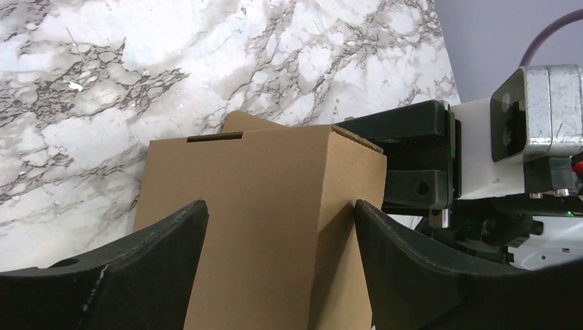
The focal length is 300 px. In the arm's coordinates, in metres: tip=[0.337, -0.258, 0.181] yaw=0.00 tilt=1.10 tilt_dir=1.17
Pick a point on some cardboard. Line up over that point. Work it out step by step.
Cardboard: pixel (280, 180)
Spot straight below the gripper: (279, 206)
Offset right in the image ≈ -0.003 m
Offset up in the image ≈ 0.013 m
Image right, in the arm's axes = (cos(yaw), sin(yaw)) = (cos(0.00), sin(0.00)) = (1.000, 0.000)
Image up, in the arm's axes = (-sin(yaw), cos(yaw)) = (0.000, 1.000)
Move = offset right × image right + offset up × image up = -0.003 × (1.000, 0.000) + 0.013 × (0.000, 1.000) = (-0.003, 0.013) m
Target = tip + move = (0.337, -0.258) + (-0.003, 0.013) = (0.334, -0.245) m
Distance to move = √((-0.003)² + 0.013²) = 0.013 m
Lined up before the move (within 0.02 m)? 0.013 < 0.02, so yes
